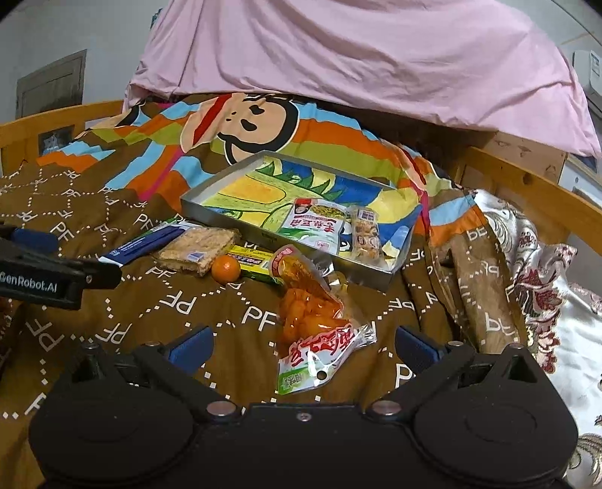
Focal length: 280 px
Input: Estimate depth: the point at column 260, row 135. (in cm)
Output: about 61.7 centimeters
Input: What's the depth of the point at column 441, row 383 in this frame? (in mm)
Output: about 64 millimeters
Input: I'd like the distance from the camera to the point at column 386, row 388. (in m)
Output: about 0.186 meters
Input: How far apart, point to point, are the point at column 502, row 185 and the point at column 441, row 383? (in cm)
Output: about 60.7 centimeters
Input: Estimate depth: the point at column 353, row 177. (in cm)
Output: about 53.2 centimeters
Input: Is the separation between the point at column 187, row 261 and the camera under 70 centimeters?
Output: yep
